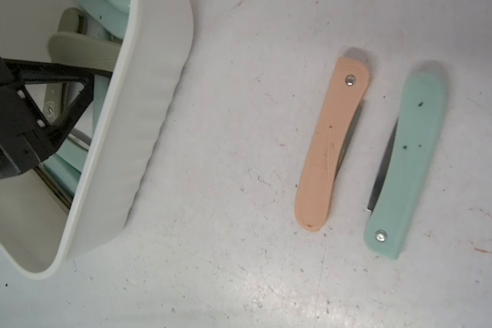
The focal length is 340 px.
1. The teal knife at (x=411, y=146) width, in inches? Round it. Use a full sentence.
Width-wise, the teal knife at (x=411, y=146) comes in at 1 in.
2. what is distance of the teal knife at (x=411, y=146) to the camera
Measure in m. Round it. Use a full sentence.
In this image, the depth of the teal knife at (x=411, y=146) is roughly 0.18 m.
